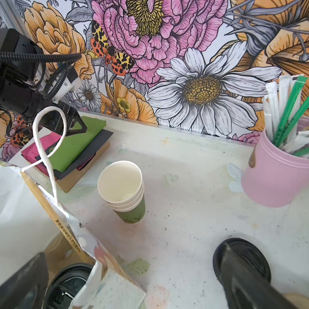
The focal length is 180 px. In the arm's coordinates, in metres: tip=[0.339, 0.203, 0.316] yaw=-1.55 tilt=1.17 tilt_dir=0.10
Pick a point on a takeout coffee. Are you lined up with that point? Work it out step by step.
Takeout coffee: pixel (69, 283)
Going straight down, the gripper lands at: (164, 300)
Error right in the image ≈ -0.114 m
Error up in the image ≈ 0.011 m
Image right, in the arm's axes = (cos(yaw), sin(yaw)) = (cos(-1.55), sin(-1.55)) = (0.021, -1.000)
Image up, in the arm's axes = (-sin(yaw), cos(yaw)) = (1.000, 0.021)
Move = error right × image right + error up × image up = -0.114 × (0.021, -1.000) + 0.011 × (1.000, 0.021) = (0.009, 0.114) m
New position = tip + move = (0.339, 0.203) + (0.009, 0.114) = (0.348, 0.317) m
Length of the move = √(0.009² + 0.114²) = 0.114 m
Lined up (within 0.02 m)? 0.114 ≥ 0.02, so no
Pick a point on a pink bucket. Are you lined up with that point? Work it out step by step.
Pink bucket: pixel (279, 177)
Going straight down, the gripper lands at: (164, 300)
Error right in the image ≈ 0.236 m
Error up in the image ≈ 0.160 m
Image right, in the arm's axes = (cos(yaw), sin(yaw)) = (cos(-1.55), sin(-1.55)) = (0.021, -1.000)
Image up, in the arm's axes = (-sin(yaw), cos(yaw)) = (1.000, 0.021)
Move = error right × image right + error up × image up = 0.236 × (0.021, -1.000) + 0.160 × (1.000, 0.021) = (0.165, -0.233) m
New position = tip + move = (0.339, 0.203) + (0.165, -0.233) = (0.504, -0.030) m
Length of the move = √(0.165² + (-0.233)²) = 0.286 m
Lined up (within 0.02 m)? 0.286 ≥ 0.02, so no
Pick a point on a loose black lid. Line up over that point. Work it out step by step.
Loose black lid: pixel (253, 254)
Going straight down, the gripper lands at: (164, 300)
Error right in the image ≈ 0.168 m
Error up in the image ≈ 0.057 m
Image right, in the arm's axes = (cos(yaw), sin(yaw)) = (cos(-1.55), sin(-1.55)) = (0.021, -1.000)
Image up, in the arm's axes = (-sin(yaw), cos(yaw)) = (1.000, 0.021)
Move = error right × image right + error up × image up = 0.168 × (0.021, -1.000) + 0.057 × (1.000, 0.021) = (0.061, -0.167) m
New position = tip + move = (0.339, 0.203) + (0.061, -0.167) = (0.400, 0.036) m
Length of the move = √(0.061² + (-0.167)²) = 0.178 m
Already lined up (within 0.02 m)? 0.178 ≥ 0.02, so no
